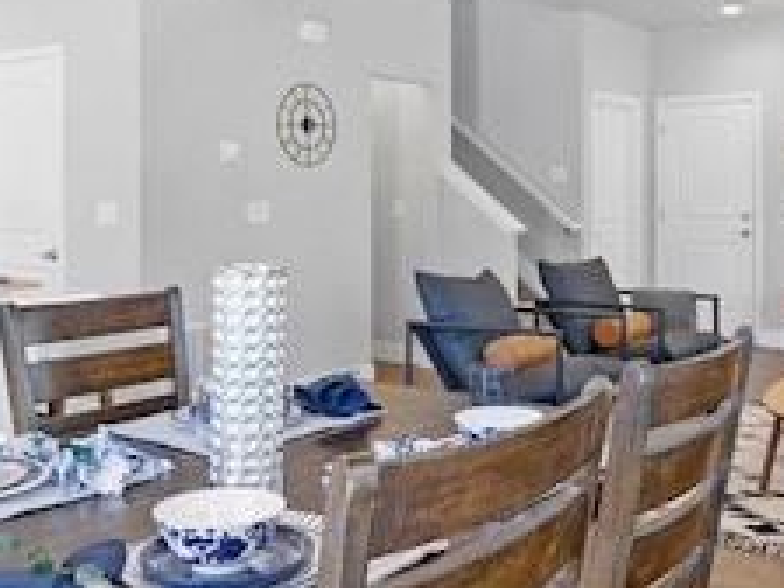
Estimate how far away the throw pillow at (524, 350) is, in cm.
508.6
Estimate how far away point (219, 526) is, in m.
1.252
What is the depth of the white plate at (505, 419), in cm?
188.8
